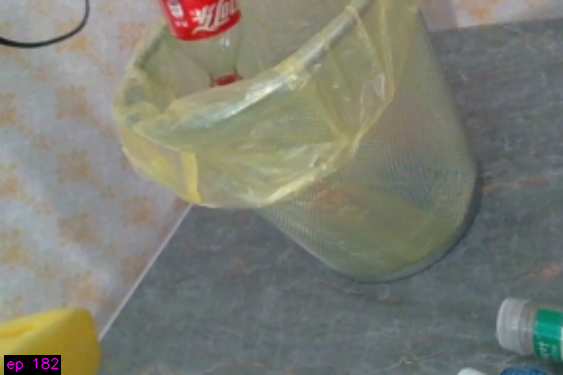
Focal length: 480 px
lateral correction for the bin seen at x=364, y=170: right
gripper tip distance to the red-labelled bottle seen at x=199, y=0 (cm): 32
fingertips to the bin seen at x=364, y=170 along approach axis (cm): 25
